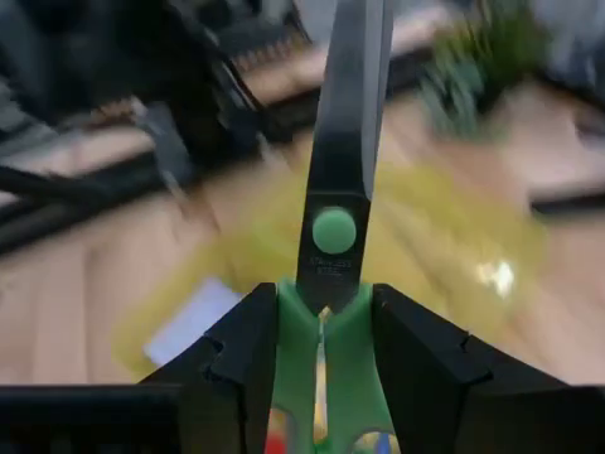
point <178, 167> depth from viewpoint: 0.44 metres
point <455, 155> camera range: 0.40 metres
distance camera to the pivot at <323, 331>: 0.10 metres
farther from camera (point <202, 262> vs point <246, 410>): point <202, 262>
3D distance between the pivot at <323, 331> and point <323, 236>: 0.02 metres
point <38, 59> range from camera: 0.20 metres
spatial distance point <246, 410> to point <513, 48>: 0.41 metres
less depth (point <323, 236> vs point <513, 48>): point <323, 236>
